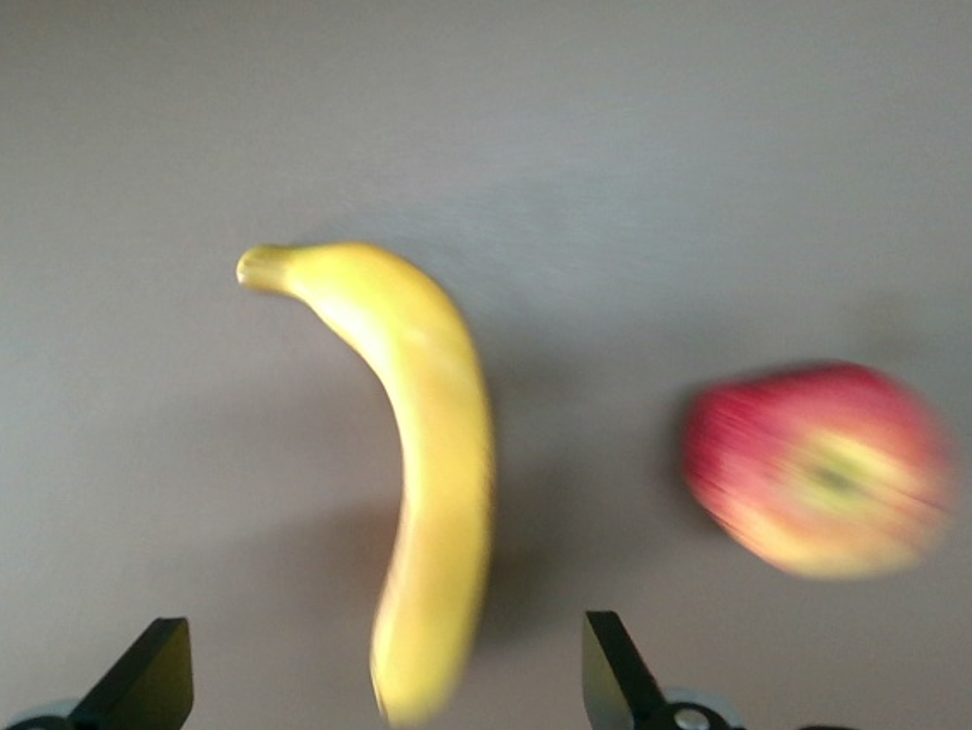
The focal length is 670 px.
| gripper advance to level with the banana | 3.0 inches |
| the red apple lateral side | right |
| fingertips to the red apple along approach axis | 1.4 inches |
